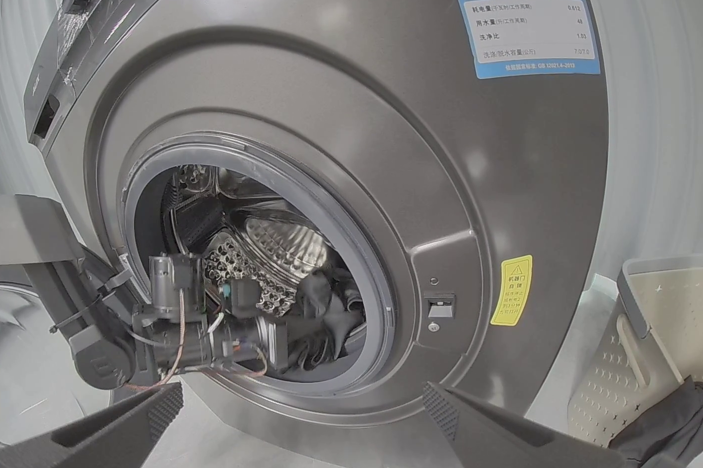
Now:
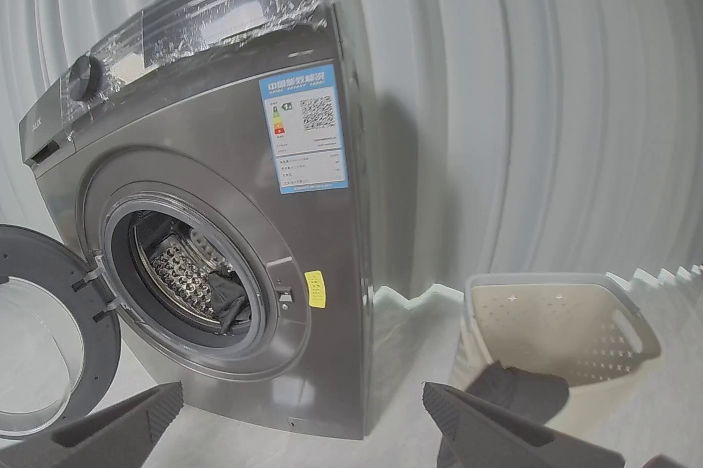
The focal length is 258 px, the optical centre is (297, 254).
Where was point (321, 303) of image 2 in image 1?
[513, 318]
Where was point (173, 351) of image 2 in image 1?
[233, 381]
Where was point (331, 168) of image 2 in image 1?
[571, 31]
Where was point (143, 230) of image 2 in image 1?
[186, 220]
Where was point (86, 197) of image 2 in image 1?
[99, 169]
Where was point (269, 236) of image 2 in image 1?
[432, 184]
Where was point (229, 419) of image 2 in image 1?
[299, 454]
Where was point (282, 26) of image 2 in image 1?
out of view
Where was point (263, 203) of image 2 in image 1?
[432, 106]
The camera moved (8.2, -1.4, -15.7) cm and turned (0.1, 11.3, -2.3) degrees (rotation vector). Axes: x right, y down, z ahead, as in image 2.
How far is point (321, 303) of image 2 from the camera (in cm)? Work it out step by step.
Match in image 1: (513, 318)
Lens distortion: too large to triangulate
Estimated depth: about 32.2 cm
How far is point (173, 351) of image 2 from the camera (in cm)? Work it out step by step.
Match in image 1: (233, 381)
Lens distortion: too large to triangulate
Estimated depth: about 52.5 cm
